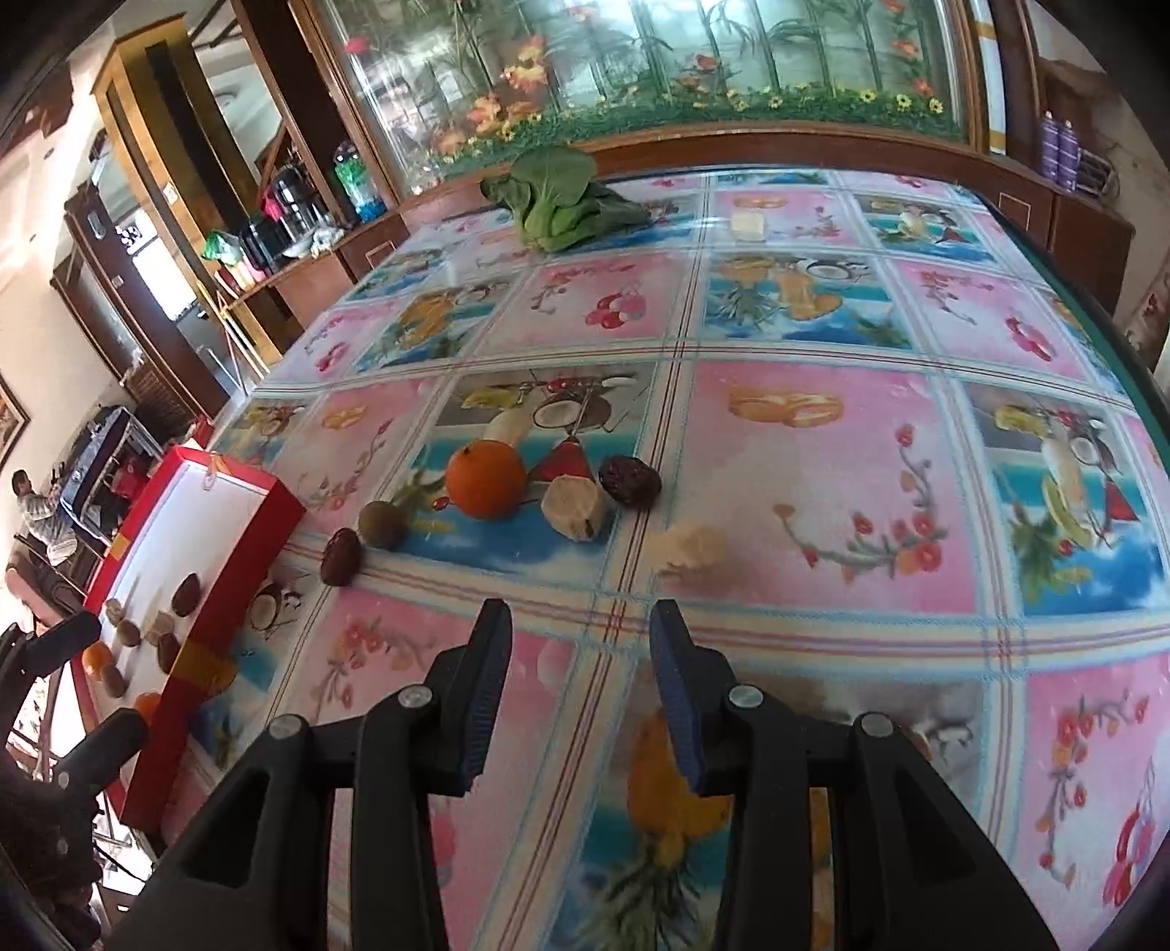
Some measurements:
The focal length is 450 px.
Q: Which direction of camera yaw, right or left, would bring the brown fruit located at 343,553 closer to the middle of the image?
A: left
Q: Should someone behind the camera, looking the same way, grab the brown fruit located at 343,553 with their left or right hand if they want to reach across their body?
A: right
